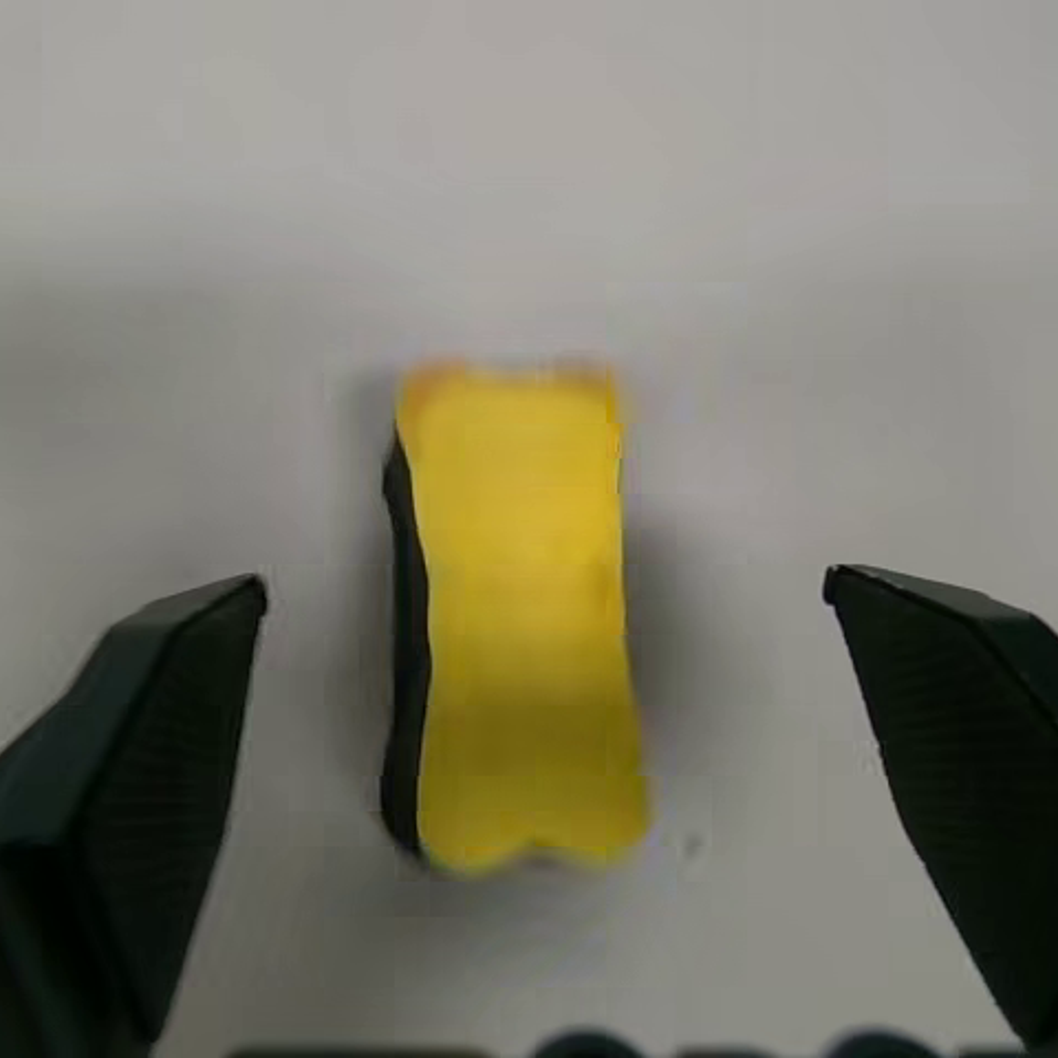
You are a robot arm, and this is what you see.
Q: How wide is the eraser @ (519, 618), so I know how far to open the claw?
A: 37 millimetres
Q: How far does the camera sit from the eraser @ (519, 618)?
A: 130 millimetres
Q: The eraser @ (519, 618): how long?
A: 74 millimetres
